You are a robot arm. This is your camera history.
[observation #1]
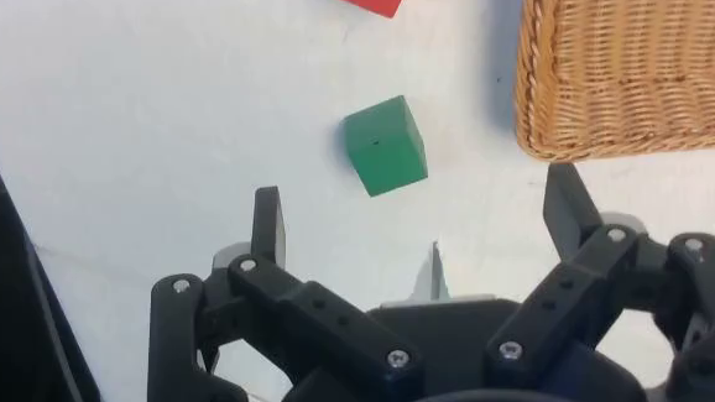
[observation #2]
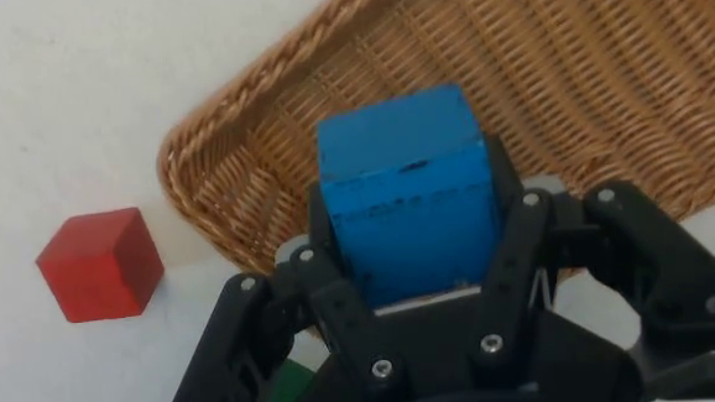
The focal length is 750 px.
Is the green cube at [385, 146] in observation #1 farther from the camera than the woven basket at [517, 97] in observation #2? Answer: yes
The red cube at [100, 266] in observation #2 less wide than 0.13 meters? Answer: yes
